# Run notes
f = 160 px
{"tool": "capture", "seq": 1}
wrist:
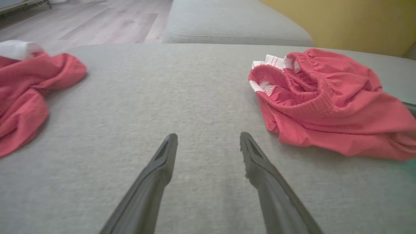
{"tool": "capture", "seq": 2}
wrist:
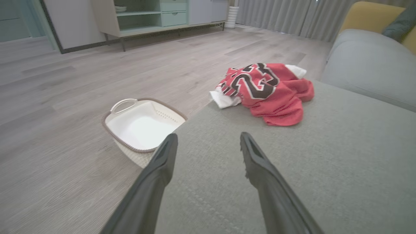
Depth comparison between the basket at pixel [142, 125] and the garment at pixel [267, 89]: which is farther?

The basket.

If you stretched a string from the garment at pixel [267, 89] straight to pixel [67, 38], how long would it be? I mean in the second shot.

Around 206.9 cm.

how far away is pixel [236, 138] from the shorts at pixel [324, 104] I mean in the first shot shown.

Around 8.1 cm.

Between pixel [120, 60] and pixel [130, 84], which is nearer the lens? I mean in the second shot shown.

Pixel [130, 84].

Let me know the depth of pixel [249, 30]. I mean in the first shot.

Around 52.5 cm.

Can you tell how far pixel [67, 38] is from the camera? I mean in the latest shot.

Around 148.7 cm.

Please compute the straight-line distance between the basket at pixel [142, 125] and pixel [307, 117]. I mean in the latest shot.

Around 58.8 cm.

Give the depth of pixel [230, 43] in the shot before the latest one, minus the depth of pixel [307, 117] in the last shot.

23.8 cm.

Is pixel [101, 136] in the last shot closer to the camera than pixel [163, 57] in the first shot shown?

Nope.

